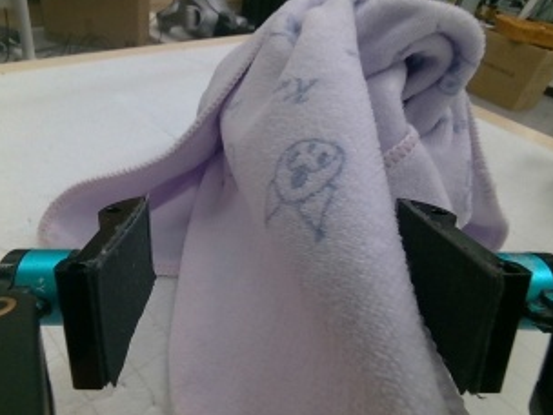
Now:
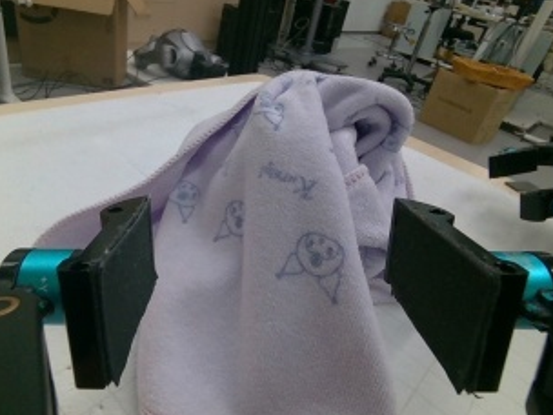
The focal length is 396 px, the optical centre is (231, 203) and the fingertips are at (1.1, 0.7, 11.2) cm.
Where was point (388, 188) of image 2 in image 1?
[444, 139]
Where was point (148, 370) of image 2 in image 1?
[181, 361]
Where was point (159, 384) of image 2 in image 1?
[189, 379]
